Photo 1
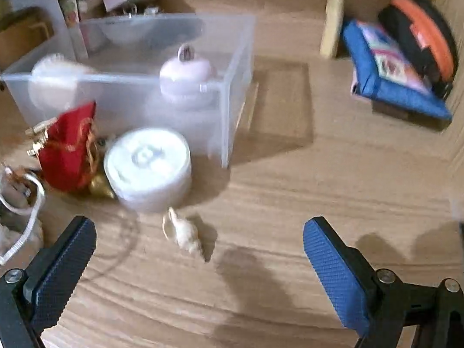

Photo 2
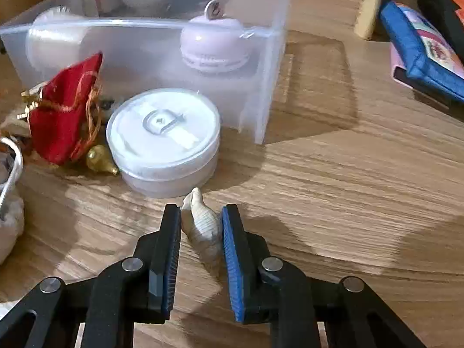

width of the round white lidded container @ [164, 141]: 61 mm
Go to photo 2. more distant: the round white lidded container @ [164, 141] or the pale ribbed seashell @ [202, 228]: the round white lidded container
